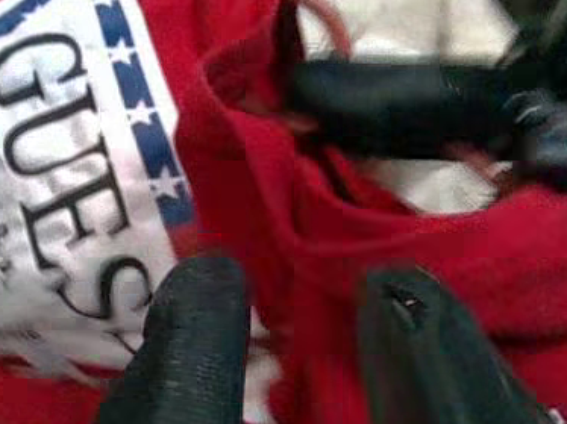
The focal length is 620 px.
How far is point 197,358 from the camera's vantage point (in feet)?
0.219

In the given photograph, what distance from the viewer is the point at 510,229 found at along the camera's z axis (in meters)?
0.165

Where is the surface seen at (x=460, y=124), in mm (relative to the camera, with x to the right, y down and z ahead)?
(56, -28, 201)

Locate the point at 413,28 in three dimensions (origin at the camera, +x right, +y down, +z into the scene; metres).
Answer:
(0.100, -0.142, 0.488)

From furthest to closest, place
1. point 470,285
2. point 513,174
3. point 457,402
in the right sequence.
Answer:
1. point 513,174
2. point 470,285
3. point 457,402

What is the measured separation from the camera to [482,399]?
0.065 meters

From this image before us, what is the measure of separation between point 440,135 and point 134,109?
0.108 metres

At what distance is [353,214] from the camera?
0.524 feet

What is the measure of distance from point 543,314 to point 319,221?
0.065 meters

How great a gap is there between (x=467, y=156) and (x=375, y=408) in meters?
0.140

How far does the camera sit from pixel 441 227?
0.158 metres

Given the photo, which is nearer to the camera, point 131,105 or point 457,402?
point 457,402

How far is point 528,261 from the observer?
0.535 feet

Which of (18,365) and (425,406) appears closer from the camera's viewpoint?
(425,406)

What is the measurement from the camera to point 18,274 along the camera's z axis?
0.715ft

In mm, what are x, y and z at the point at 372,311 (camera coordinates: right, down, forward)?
(12, 14, 86)

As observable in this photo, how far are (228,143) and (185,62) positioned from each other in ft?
0.220

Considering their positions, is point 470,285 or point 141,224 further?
point 141,224

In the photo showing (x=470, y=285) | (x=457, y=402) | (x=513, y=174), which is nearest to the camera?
(x=457, y=402)

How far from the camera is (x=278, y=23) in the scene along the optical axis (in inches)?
8.79

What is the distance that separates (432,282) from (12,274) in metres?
0.180

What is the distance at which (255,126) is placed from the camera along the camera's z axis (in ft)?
0.598
